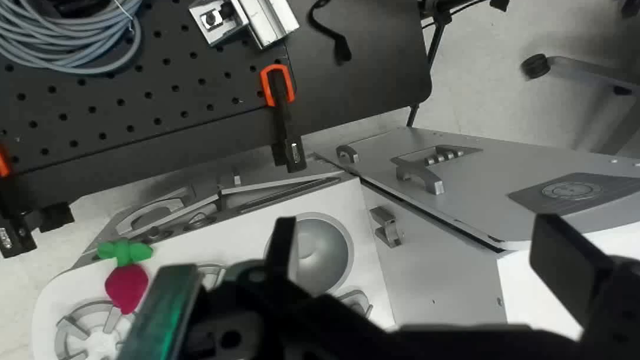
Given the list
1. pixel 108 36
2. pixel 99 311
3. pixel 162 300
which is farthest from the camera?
pixel 99 311

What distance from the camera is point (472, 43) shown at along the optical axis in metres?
1.17

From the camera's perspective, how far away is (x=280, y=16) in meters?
0.40

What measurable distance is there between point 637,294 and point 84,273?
741 millimetres

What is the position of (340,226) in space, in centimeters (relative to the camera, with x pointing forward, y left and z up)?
(75.3, -3.6, -8.2)

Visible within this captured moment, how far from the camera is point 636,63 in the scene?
129.0 centimetres

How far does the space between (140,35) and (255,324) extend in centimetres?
36.0

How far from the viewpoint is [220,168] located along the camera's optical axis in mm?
1075

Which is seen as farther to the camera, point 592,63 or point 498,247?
point 592,63

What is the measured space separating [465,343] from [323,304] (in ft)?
0.10

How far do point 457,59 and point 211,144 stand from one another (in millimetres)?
923

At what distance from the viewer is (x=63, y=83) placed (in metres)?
0.40

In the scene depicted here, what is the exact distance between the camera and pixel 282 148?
44.8 centimetres

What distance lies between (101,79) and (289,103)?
171mm

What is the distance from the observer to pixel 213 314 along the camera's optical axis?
111mm

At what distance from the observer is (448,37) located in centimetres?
115.1

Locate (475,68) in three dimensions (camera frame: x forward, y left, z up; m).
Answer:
(1.186, -0.433, 0.309)

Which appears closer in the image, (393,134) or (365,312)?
(365,312)

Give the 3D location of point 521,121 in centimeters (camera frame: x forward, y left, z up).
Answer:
(125.1, -59.5, 17.2)

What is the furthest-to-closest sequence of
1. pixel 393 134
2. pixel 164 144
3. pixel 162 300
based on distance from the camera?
pixel 393 134 → pixel 164 144 → pixel 162 300

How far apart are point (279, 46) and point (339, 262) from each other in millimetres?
447

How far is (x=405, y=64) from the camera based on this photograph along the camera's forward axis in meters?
0.46
